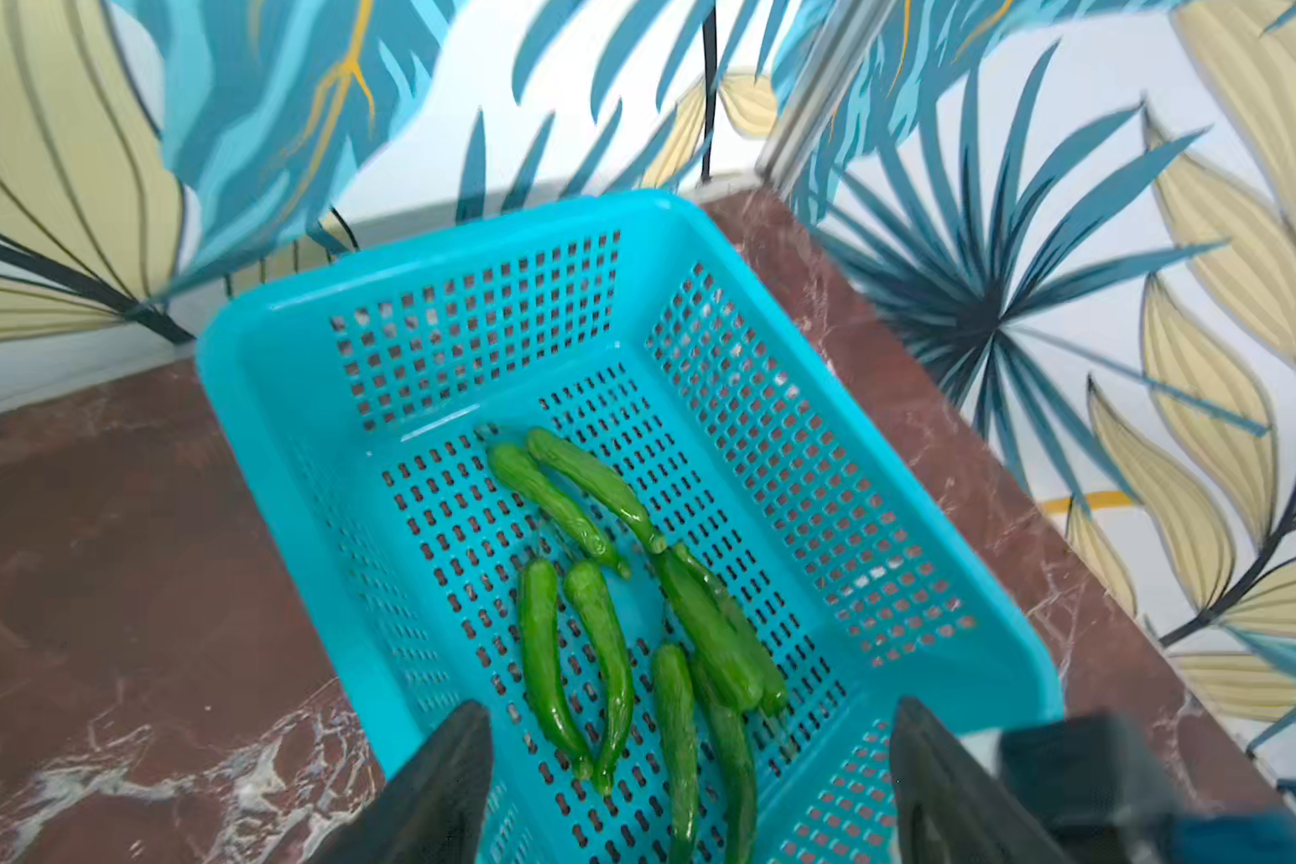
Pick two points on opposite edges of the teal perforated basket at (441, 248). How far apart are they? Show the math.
Real size ≈ 26.1 cm
Edge pixels: (367, 735), (854, 401)
Apparent size = sqrt((854 - 367)^2 + (735 - 401)^2) = 591 px
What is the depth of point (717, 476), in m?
0.389
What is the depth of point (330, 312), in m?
0.253
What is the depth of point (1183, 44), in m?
0.371
